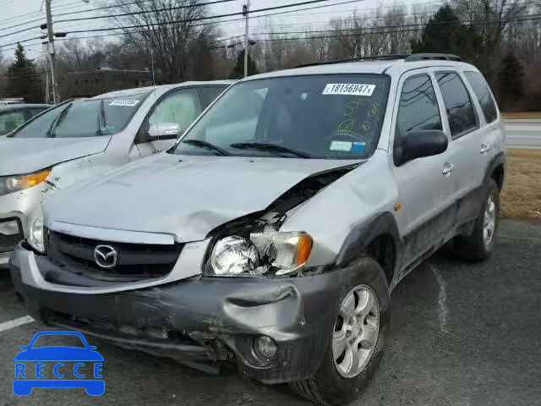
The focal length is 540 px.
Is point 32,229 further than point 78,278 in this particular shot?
Yes

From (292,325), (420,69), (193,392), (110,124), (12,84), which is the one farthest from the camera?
(12,84)

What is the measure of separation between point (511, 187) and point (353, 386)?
22.1ft

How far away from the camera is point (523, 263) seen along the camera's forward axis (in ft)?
17.1

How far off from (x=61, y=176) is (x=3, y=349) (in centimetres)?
169

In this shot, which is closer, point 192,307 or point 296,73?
point 192,307

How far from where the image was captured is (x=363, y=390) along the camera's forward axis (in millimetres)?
2918

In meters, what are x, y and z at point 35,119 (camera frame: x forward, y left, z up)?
(6.54, 2.86, 1.01)

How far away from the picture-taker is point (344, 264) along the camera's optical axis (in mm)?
2672

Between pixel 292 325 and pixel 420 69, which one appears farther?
pixel 420 69

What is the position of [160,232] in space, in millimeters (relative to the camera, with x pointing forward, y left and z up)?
(2564, 526, -139)

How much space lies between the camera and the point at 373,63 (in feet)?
13.9

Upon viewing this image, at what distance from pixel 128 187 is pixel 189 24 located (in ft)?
140

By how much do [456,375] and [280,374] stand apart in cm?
130

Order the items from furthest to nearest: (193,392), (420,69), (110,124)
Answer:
(110,124) > (420,69) > (193,392)

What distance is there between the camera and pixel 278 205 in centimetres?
278

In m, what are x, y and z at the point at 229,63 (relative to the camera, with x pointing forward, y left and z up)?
(50.59, 3.85, 13.07)

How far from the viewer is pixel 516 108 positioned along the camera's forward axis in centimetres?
4072

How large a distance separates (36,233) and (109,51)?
30242 mm

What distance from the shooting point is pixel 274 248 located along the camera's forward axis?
2.55m

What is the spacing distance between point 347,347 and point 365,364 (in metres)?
0.20

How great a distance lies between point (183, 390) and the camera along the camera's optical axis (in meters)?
3.07

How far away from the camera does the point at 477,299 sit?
171 inches
